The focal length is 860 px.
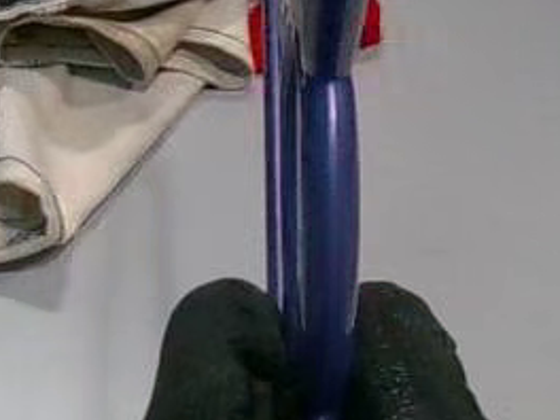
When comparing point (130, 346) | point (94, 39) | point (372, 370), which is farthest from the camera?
point (94, 39)

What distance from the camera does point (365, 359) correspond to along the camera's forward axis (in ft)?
0.247

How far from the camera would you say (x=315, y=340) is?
0.075m

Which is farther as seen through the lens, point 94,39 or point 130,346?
point 94,39

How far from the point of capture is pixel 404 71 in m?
0.509

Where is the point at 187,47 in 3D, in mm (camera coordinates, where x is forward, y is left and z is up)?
(437, 46, 81)

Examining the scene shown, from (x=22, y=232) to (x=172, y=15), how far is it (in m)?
0.154

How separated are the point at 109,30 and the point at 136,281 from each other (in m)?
0.127

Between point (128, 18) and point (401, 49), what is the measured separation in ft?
0.646

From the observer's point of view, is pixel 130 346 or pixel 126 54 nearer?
pixel 130 346

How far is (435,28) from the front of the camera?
1.871 ft

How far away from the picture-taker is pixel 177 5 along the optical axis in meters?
0.429

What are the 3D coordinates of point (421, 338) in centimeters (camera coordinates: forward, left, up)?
(7.8, -1.3, -1.2)

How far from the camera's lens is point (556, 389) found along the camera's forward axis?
0.298 metres

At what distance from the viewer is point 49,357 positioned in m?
0.277

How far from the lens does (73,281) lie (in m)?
0.309

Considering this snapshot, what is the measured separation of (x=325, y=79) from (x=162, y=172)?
0.308 m

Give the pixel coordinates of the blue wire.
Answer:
[321,211]
